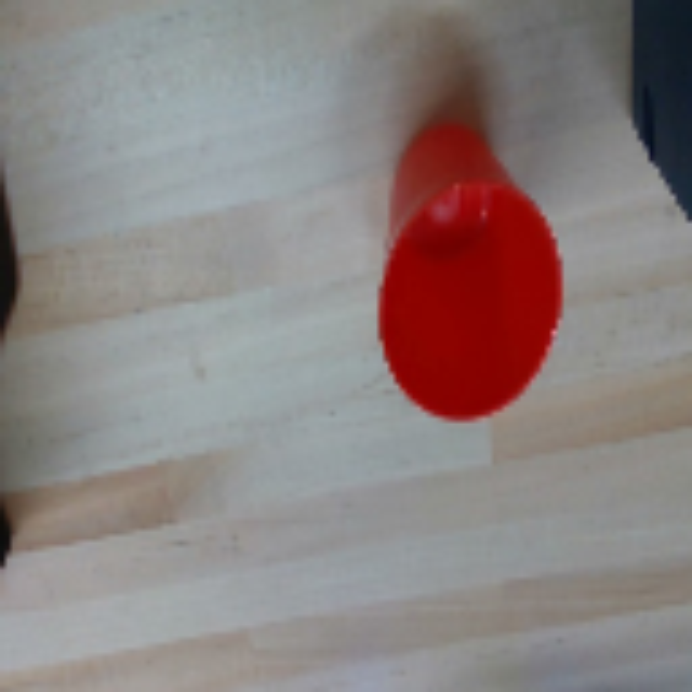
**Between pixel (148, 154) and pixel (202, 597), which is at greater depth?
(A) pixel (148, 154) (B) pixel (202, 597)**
B

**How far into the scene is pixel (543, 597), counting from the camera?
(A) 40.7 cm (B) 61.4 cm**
A

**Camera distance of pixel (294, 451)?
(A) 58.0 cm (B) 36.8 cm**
B

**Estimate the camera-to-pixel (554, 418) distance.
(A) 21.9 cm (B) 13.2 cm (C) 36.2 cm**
C

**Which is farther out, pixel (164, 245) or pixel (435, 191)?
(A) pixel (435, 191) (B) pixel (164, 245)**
B

